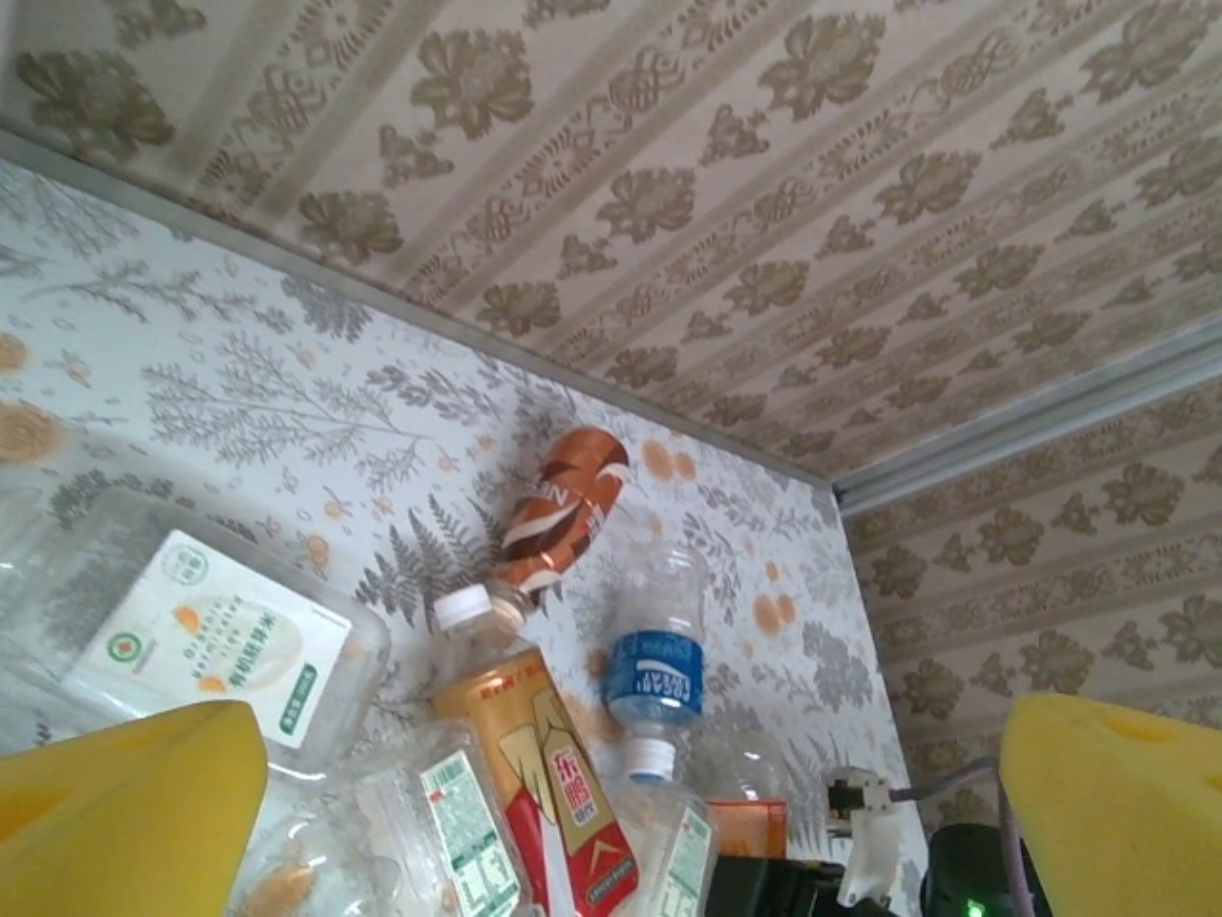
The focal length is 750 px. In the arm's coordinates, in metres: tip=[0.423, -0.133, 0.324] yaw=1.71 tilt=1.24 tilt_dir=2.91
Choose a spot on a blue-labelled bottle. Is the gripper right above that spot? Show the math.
Blue-labelled bottle: pixel (655, 673)
Going straight down, the gripper lands at: (29, 908)
Error right in the picture ≈ 0.284 m
Error up in the picture ≈ 0.143 m
Picture right, in the arm's axes = (cos(yaw), sin(yaw)) = (cos(1.71), sin(1.71)) = (-0.139, 0.990)
Picture up, in the arm's axes = (-sin(yaw), cos(yaw)) = (-0.990, -0.139)
Move = error right × picture right + error up × picture up = 0.284 × (-0.139, 0.990) + 0.143 × (-0.990, -0.139) = (-0.181, 0.261) m
Goal = tip + move = (0.423, -0.133) + (-0.181, 0.261) = (0.242, 0.128) m
Distance to move = √((-0.181)² + 0.261²) = 0.318 m
Lined up (within 0.02 m)? 0.318 ≥ 0.02, so no
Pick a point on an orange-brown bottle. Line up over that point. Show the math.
Orange-brown bottle: pixel (562, 511)
Going straight down, the gripper lands at: (29, 908)
Error right in the picture ≈ 0.193 m
Error up in the picture ≈ 0.225 m
Picture right, in the arm's axes = (cos(yaw), sin(yaw)) = (cos(1.71), sin(1.71)) = (-0.139, 0.990)
Picture up, in the arm's axes = (-sin(yaw), cos(yaw)) = (-0.990, -0.139)
Move = error right × picture right + error up × picture up = 0.193 × (-0.139, 0.990) + 0.225 × (-0.990, -0.139) = (-0.250, 0.160) m
Goal = tip + move = (0.423, -0.133) + (-0.250, 0.160) = (0.173, 0.027) m
Distance to move = √((-0.250)² + 0.160²) = 0.297 m
Lined up before moving (within 0.02 m)? 0.297 ≥ 0.02, so no
